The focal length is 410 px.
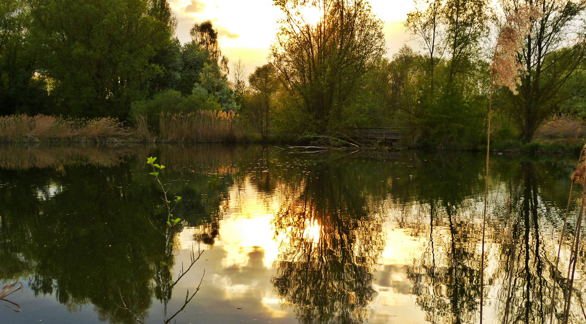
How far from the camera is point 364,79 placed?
25719 millimetres

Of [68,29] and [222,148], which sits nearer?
[222,148]

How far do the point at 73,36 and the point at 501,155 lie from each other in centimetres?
3032

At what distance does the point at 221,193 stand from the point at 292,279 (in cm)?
489

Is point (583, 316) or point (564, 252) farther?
point (564, 252)

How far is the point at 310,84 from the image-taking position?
25.7m

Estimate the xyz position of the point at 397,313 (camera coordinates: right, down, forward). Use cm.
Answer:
(78, 113, 304)

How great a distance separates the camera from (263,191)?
8.65 metres

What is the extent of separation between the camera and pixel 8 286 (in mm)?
3354

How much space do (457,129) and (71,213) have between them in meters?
20.6

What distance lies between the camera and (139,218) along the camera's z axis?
19.5ft

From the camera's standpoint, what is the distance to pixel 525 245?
471 cm

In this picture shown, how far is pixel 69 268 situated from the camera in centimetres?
395

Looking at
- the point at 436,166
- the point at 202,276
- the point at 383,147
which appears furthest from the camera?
the point at 383,147

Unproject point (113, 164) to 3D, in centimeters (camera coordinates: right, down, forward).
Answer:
(-600, 10, 1358)

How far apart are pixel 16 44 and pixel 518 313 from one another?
40.3 metres

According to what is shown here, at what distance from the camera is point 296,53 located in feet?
85.3

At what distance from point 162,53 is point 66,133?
12280mm

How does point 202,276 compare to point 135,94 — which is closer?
point 202,276

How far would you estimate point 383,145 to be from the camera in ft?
82.0

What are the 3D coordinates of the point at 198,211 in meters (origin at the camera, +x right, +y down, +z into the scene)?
(-1.53, 0.80, 6.61)

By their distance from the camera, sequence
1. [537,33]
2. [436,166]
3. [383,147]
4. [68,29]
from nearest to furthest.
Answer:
[436,166], [537,33], [383,147], [68,29]

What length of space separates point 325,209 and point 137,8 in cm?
3114
